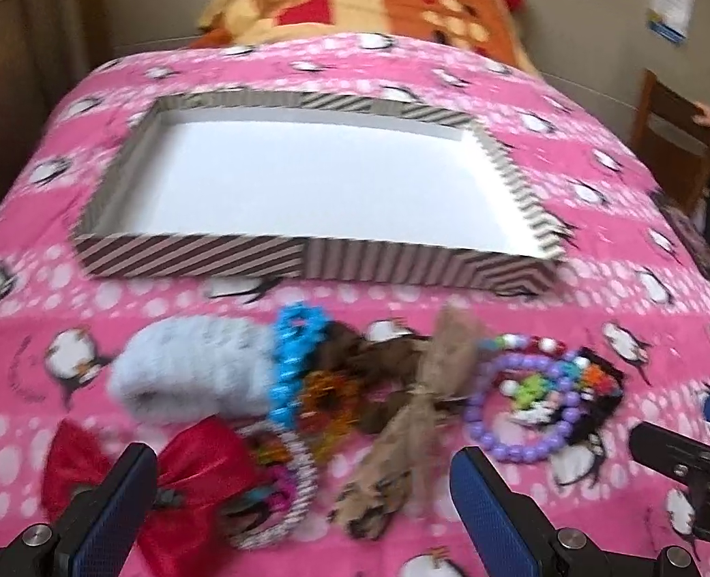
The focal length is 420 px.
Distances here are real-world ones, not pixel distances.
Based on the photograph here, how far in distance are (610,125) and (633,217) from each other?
31.02 inches

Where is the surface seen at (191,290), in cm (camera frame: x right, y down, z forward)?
(-10.1, -0.1, 24.8)

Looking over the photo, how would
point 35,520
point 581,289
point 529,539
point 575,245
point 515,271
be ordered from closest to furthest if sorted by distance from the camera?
point 529,539 → point 35,520 → point 515,271 → point 581,289 → point 575,245

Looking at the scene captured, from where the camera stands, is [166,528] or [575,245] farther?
[575,245]

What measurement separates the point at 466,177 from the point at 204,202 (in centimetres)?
23.8

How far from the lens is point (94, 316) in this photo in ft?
0.728

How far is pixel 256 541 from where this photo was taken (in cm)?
15.2

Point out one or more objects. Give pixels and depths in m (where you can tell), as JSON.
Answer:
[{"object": "striped box", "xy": [309, 258], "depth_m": 0.249}, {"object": "silver bangle", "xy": [297, 506]}, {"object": "blue bead bracelet", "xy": [289, 357]}, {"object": "red bow", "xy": [200, 466], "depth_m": 0.157}, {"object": "brown bow", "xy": [418, 417], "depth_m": 0.183}, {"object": "pale blue scrunchie", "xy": [193, 370], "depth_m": 0.171}]

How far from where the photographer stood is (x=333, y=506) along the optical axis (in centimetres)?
17.5

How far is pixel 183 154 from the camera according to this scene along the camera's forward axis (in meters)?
0.347

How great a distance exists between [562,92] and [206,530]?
3.778ft

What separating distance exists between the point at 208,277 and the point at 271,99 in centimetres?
22.5

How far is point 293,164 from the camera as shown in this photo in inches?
13.87

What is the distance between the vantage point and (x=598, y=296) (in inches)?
12.28

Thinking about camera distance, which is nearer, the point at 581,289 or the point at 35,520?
the point at 35,520

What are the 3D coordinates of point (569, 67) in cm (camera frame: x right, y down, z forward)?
(54.8, -56.9, 85.5)

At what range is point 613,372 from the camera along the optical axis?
235 millimetres

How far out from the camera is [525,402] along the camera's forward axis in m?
0.218
